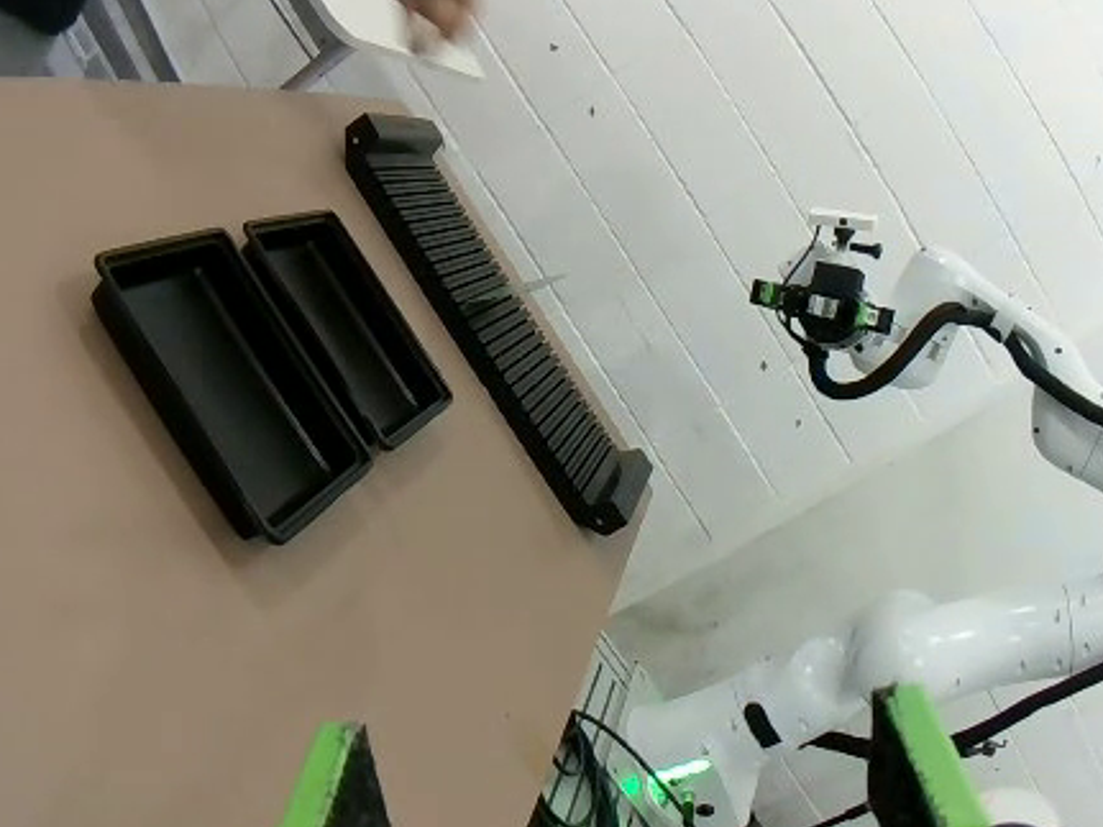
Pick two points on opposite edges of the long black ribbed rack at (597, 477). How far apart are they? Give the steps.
Real size ~ 47.3 cm
Edges: (369, 115), (629, 521)
Apparent size = sqrt((629 - 369)**2 + (521 - 115)**2) = 482 px
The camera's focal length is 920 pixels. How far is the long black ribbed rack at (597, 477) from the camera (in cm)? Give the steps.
Depth = focal length * real size / apparent size = 920 * 47.3 / 482 = 90.3 cm
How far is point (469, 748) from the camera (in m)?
0.564
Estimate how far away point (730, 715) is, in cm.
101.2
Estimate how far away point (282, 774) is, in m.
0.412
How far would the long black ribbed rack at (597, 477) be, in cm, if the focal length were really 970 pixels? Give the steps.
Depth = focal length * real size / apparent size = 970 * 47.3 / 482 = 95.2 cm
